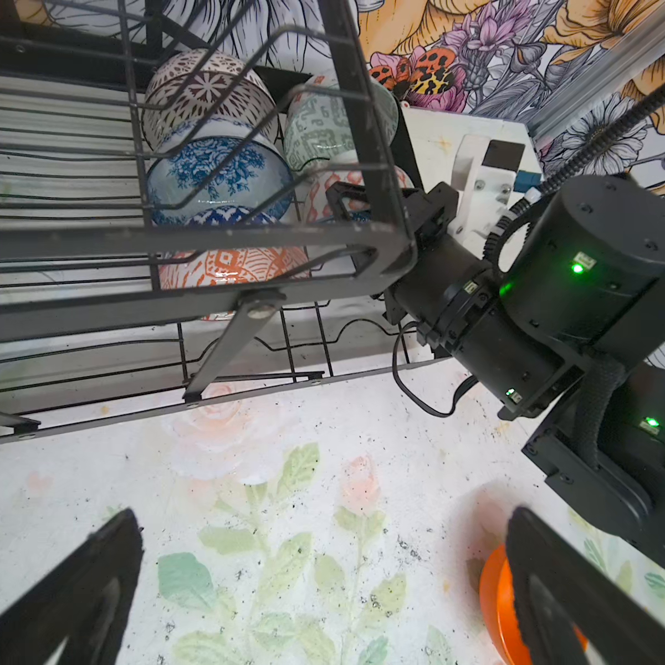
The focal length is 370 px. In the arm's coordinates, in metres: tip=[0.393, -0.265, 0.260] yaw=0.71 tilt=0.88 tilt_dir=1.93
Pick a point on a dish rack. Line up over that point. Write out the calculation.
Dish rack: pixel (26, 336)
Spot straight below the gripper: (207, 486)
Gap right in the image ≈ -0.073 m
Gap up in the image ≈ 0.043 m
Image right, in the arm's axes = (cos(yaw), sin(yaw)) = (cos(0.71), sin(0.71)) = (0.758, 0.652)
Image up, in the arm's axes = (-sin(yaw), cos(yaw)) = (-0.652, 0.758)
Move = gap right · image right + gap up · image up = -0.073 · (0.758, 0.652) + 0.043 · (-0.652, 0.758) = (-0.083, -0.015) m
New position = tip + move = (0.393, -0.265) + (-0.083, -0.015) = (0.310, -0.280) m
Distance to move = √((-0.083)² + (-0.015)²) = 0.084 m
Lined up before the move (within 0.02 m)? 0.084 ≥ 0.02, so no
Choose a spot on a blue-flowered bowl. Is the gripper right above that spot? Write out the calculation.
Blue-flowered bowl: pixel (256, 174)
Spot straight below the gripper: (207, 486)
Gap right in the image ≈ 0.012 m
Gap up in the image ≈ 0.248 m
Image right, in the arm's axes = (cos(yaw), sin(yaw)) = (cos(0.71), sin(0.71)) = (0.758, 0.652)
Image up, in the arm's axes = (-sin(yaw), cos(yaw)) = (-0.652, 0.758)
Move = gap right · image right + gap up · image up = 0.012 · (0.758, 0.652) + 0.248 · (-0.652, 0.758) = (-0.153, 0.196) m
New position = tip + move = (0.393, -0.265) + (-0.153, 0.196) = (0.240, -0.069) m
Distance to move = √((-0.153)² + 0.196²) = 0.249 m
Lined up (within 0.02 m)? 0.249 ≥ 0.02, so no
